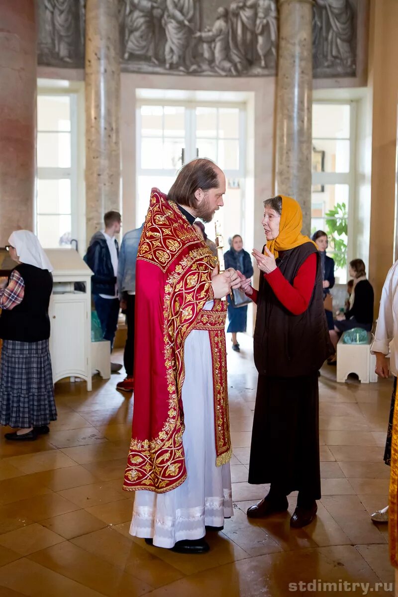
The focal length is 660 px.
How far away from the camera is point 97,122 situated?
404 inches

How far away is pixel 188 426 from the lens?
10.6 ft

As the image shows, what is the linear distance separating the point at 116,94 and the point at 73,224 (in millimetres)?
2476

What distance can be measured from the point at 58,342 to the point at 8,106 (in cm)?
398

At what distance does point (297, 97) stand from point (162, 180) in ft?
9.32

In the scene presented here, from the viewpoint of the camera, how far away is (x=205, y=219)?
3.30 meters

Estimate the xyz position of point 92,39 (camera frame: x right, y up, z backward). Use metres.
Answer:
(-1.64, 4.00, -10.26)

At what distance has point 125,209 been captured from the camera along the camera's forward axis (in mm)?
11203

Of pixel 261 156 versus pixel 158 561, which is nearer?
pixel 158 561

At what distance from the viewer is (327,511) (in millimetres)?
3936

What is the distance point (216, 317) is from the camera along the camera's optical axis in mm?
3297

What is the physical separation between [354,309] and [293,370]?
480cm

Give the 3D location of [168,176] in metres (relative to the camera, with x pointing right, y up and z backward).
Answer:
(-0.54, 2.19, -11.92)

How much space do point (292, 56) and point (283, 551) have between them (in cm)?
896

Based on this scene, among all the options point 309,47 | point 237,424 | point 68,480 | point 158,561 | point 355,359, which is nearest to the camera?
point 158,561

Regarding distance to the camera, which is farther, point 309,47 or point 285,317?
point 309,47

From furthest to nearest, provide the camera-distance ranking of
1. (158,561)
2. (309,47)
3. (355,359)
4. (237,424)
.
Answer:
1. (309,47)
2. (355,359)
3. (237,424)
4. (158,561)

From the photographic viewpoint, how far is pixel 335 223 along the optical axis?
1208 cm

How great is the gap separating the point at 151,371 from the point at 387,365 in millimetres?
1352

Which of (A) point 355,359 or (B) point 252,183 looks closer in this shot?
(A) point 355,359

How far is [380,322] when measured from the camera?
3.59 metres

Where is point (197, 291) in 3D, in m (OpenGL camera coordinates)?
(-0.01, 0.03, -3.11)

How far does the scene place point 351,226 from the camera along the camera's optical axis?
39.5 ft
